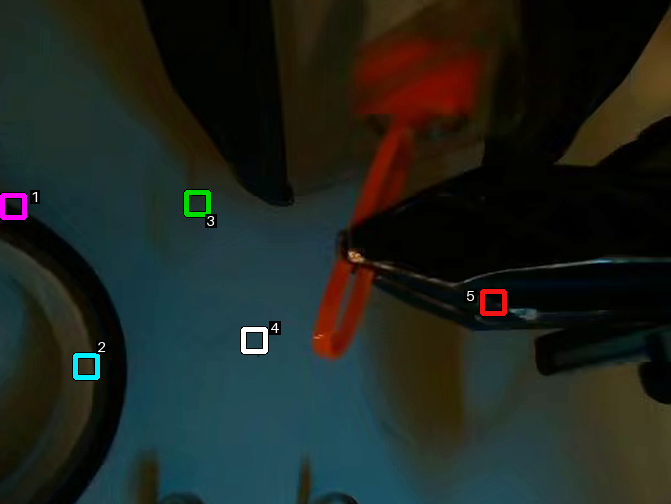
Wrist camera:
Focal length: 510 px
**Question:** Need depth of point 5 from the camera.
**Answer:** That's 83 mm.

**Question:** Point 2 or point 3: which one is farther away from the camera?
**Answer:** I'd go with point 3.

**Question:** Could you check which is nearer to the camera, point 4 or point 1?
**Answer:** Point 1, by the look of it.

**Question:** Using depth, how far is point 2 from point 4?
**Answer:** About 48 mm apart.

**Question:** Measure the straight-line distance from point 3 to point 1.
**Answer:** It's about 41 mm.

